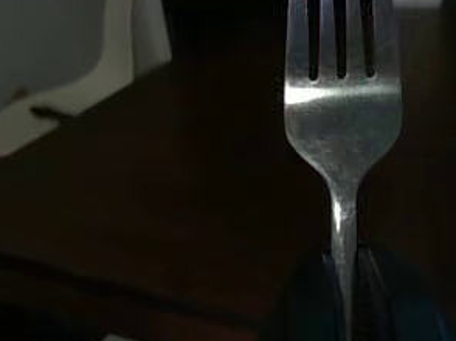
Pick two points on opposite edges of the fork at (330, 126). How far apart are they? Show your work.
True size: about 2.2 cm
Edge pixels: (286, 126), (400, 126)
Apparent size = 400 - 286 = 114 px
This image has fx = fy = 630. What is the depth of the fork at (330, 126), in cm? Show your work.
Depth = focal length * true size / apparent size = 630 * 2.2 / 114 = 12.2 cm
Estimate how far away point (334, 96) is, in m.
0.12
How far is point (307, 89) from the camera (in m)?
0.12
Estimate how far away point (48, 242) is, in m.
0.42
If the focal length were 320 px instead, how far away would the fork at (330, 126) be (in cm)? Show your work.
Depth = focal length * true size / apparent size = 320 * 2.2 / 114 = 6.2 cm
